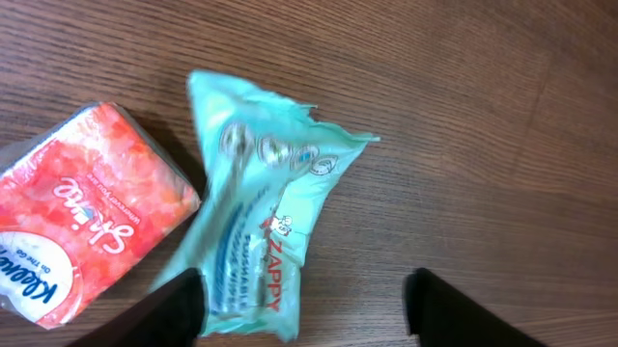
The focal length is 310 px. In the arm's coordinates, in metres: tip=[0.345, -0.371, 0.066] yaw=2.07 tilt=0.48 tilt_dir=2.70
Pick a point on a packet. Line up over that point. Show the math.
Packet: pixel (277, 154)
Going straight down, the gripper lands at: (267, 234)
Gap right in the picture ≈ 0.001 m
Gap up in the picture ≈ 0.036 m
Picture right, in the arm's axes = (cos(yaw), sin(yaw)) = (cos(2.07), sin(2.07)) = (-0.479, 0.878)
Picture up, in the arm's axes = (-sin(yaw), cos(yaw)) = (-0.878, -0.479)
Move = gap right · picture right + gap up · picture up = 0.001 · (-0.479, 0.878) + 0.036 · (-0.878, -0.479) = (-0.032, -0.016) m
Goal = tip + move = (0.345, -0.371) + (-0.032, -0.016) = (0.313, -0.387) m
Distance to move = √((-0.032)² + (-0.016)²) = 0.036 m
Lined up already (within 0.02 m)? 0.036 ≥ 0.02, so no
